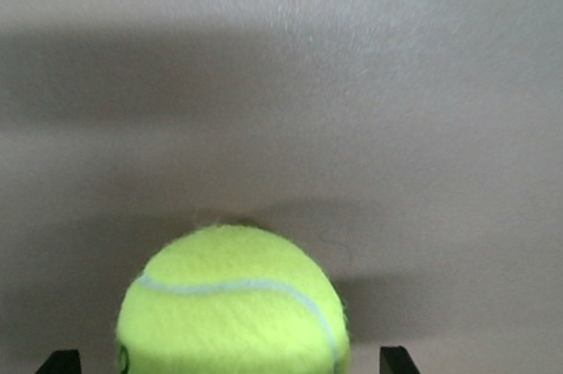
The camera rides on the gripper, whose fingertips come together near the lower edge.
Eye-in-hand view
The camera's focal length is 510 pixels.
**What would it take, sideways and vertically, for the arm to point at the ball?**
0.3 centimeters to the right; 2.5 centimeters up.

